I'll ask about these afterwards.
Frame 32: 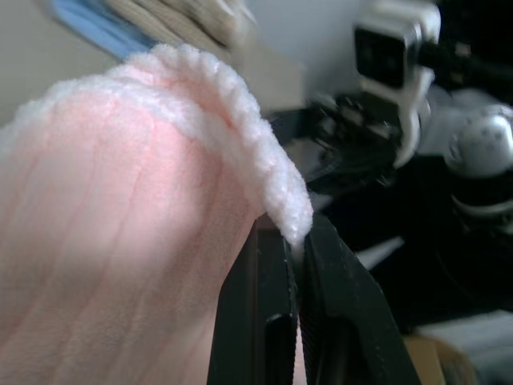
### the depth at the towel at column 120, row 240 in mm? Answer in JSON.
{"result_mm": 105}

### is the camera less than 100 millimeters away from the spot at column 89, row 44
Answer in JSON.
{"result": false}

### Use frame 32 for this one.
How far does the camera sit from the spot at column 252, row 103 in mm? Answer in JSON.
{"result_mm": 90}

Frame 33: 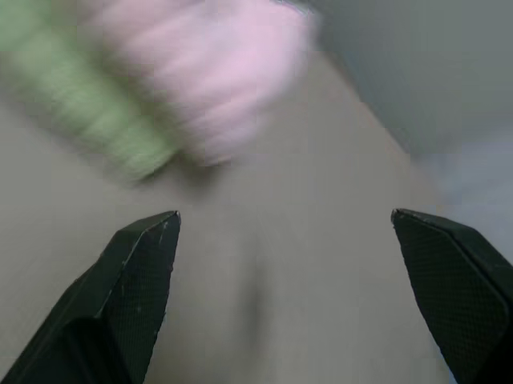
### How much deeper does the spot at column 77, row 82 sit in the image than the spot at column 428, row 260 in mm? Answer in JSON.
{"result_mm": 66}

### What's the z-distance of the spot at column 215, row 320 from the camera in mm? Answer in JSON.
{"result_mm": 175}

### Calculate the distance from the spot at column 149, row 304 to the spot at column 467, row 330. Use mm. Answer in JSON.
{"result_mm": 72}

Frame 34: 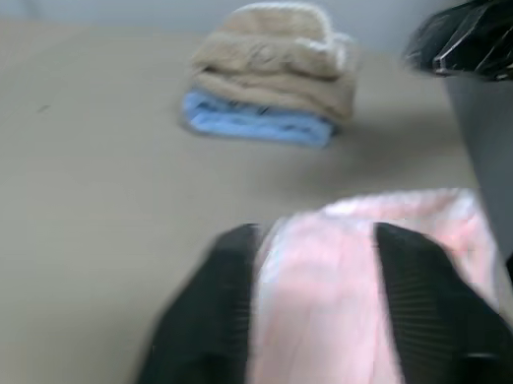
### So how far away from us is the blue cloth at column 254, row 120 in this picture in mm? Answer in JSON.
{"result_mm": 395}

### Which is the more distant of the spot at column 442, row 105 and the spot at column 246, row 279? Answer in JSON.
{"result": "spot at column 442, row 105"}

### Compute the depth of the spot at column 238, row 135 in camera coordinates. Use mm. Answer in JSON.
{"result_mm": 402}

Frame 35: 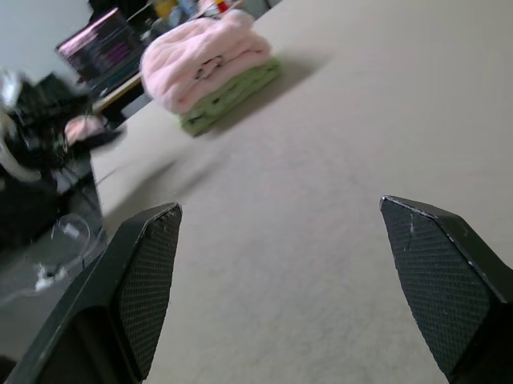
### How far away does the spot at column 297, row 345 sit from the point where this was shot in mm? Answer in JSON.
{"result_mm": 172}

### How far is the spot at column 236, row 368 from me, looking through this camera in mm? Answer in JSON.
{"result_mm": 180}

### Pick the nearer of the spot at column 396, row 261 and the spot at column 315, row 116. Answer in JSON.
{"result": "spot at column 396, row 261"}

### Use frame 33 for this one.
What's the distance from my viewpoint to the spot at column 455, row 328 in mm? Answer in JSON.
{"result_mm": 71}

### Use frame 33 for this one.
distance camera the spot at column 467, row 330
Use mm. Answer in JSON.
{"result_mm": 67}

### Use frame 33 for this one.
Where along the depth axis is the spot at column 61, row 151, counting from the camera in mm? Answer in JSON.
{"result_mm": 159}

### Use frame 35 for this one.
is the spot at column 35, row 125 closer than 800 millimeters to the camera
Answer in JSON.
{"result": true}

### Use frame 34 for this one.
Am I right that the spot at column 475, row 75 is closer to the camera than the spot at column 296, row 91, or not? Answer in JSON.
{"result": true}

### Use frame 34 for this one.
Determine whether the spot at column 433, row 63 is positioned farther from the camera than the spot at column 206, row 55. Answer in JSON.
{"result": false}

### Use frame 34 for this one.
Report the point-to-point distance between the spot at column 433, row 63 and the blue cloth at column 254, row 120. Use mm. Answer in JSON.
{"result_mm": 249}

